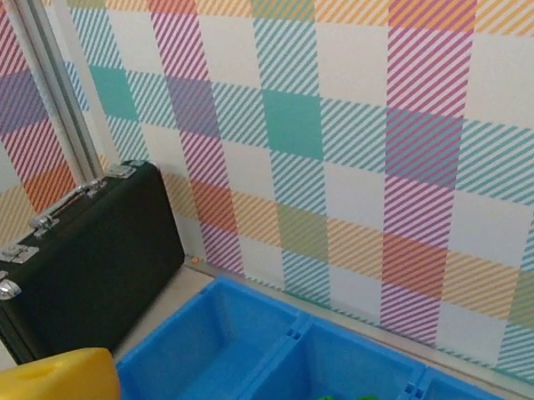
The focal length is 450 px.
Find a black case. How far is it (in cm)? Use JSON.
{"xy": [70, 287], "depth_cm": 54.8}
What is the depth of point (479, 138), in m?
0.477
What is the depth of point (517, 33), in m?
0.410
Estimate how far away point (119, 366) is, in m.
0.504
